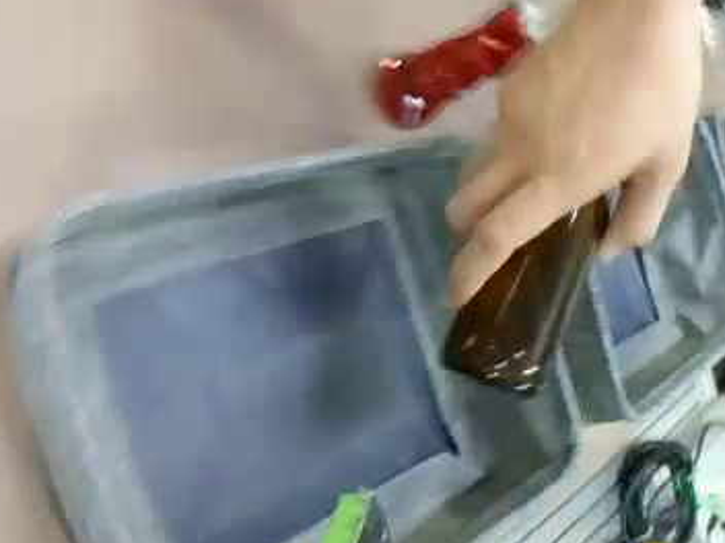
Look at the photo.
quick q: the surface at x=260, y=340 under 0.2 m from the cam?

No

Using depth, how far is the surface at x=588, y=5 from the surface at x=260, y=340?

0.244 m

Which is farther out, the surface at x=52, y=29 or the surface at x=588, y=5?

The surface at x=52, y=29

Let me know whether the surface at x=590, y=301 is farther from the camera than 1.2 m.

No

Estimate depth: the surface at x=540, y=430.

0.455 m

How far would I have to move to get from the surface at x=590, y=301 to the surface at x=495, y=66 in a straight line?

0.167 m

